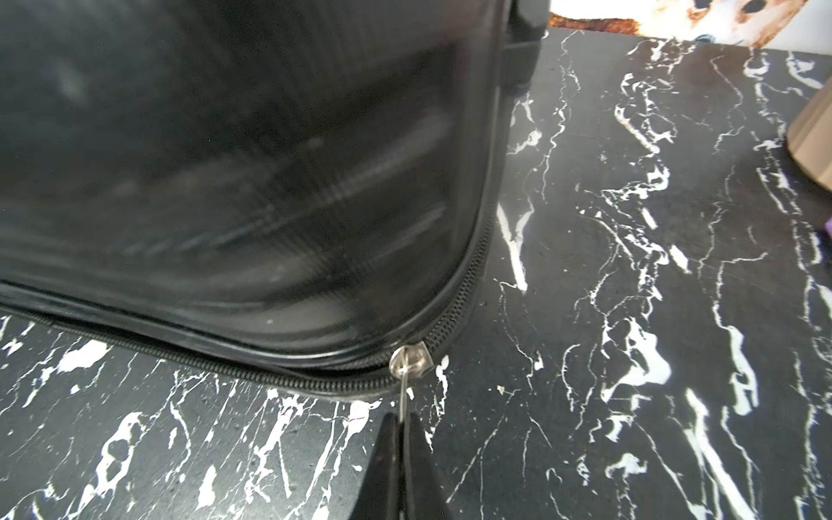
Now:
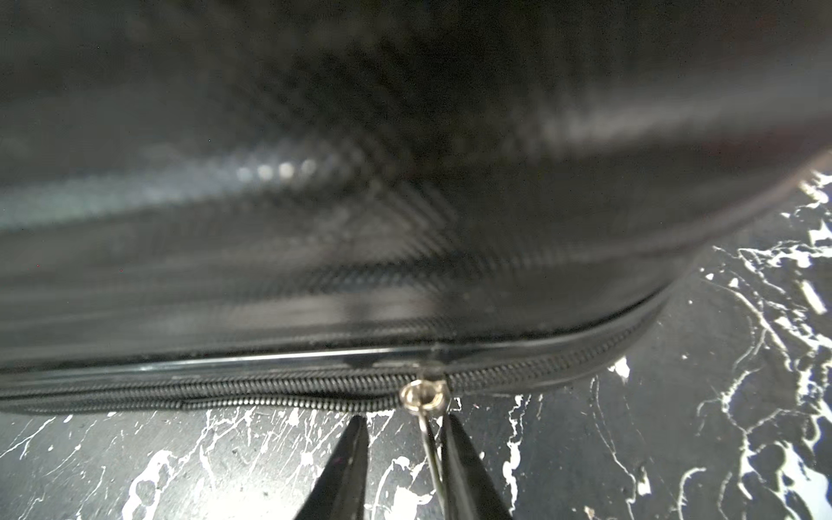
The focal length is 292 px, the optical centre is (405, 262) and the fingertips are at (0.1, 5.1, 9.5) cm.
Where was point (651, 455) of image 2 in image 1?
[543, 342]
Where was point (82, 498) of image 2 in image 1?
[51, 469]
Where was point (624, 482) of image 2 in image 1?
[525, 363]
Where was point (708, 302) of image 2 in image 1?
[581, 230]
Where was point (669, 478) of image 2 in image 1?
[555, 355]
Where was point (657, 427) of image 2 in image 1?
[547, 322]
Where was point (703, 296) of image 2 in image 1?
[577, 226]
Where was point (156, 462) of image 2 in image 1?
[127, 423]
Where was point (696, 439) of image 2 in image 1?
[573, 325]
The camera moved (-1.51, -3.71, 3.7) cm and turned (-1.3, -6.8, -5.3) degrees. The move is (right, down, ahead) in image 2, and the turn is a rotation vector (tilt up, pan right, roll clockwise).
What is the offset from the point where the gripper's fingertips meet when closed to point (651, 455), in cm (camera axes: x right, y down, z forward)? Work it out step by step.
Same point in image 1: (543, 342)
Lens distortion: small
Corrected for the turn = (543, 342) rotated by (1.3, 6.8, 5.3) degrees = (579, 355)
Parallax in y = 355 - 455 = -100 px
Pixels from centre = 355 - 262 = 93 px
Depth = (focal length * move down - pixels from centre * move ahead) / parallax = (292 * (-3.71) - 93 * 3.7) / (-100) = (-1083.32 - 344.1) / (-100) = -1427.42 / (-100) = 14.3 cm
Right of the camera: about 12.1 cm
Down from the camera: about 8.9 cm
From the fingertips = (right, down, depth) - fingertips = (12.1, 8.9, 14.3) - (0.1, 5.1, 9.5) = (12.0, 3.8, 4.8) cm
Between the fingers? no
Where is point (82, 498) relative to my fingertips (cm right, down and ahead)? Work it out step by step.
Same point in image 1: (51, 469)
Lens distortion: small
Corrected for the turn = (51, 469) rotated by (1.3, 6.8, 5.3) degrees = (116, 407)
Parallax in y = 407 - 498 = -91 px
Pixels from centre = 407 - 262 = 145 px
Depth = (focal length * move down - pixels from centre * move ahead) / parallax = (292 * (-3.71) - 145 * 3.7) / (-91) = (-1083.32 - 536.5) / (-91) = -1619.82 / (-91) = 17.8 cm
Right of the camera: about -19.9 cm
Down from the camera: about 13.5 cm
From the fingertips = (right, down, depth) - fingertips = (-19.9, 13.5, 17.8) - (0.1, 5.1, 9.5) = (-20.0, 8.4, 8.3) cm
Between the fingers? no
